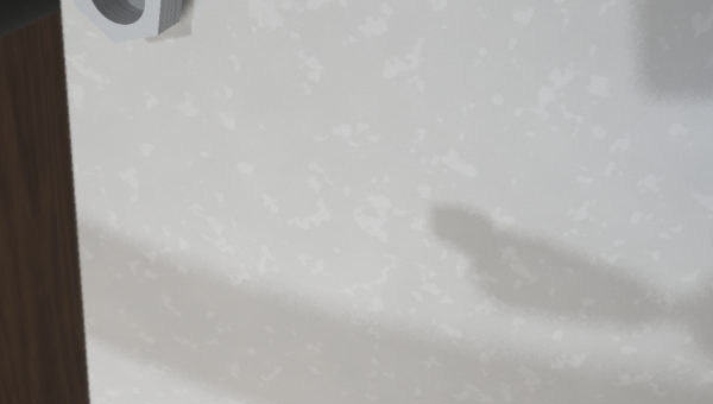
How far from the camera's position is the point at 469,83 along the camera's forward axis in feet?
0.628

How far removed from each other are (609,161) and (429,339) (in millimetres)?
97

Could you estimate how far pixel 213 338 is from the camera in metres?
0.279

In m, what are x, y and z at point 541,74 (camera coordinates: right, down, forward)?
(0.052, -0.036, 0.184)

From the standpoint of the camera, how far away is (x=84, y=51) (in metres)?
0.221

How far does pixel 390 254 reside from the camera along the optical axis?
232mm

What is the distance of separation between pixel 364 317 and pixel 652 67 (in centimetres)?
13.5

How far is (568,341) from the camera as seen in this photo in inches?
9.15

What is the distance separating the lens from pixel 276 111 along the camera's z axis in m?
0.214

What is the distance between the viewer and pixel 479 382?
0.254 metres

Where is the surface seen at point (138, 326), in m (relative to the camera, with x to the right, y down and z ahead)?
(-0.090, 0.052, 0.287)

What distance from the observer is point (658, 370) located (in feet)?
0.751

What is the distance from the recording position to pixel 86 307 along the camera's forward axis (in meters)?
0.288

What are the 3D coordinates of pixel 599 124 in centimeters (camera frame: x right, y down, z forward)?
(7.0, -2.2, 18.7)

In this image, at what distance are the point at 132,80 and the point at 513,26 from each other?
12.3cm
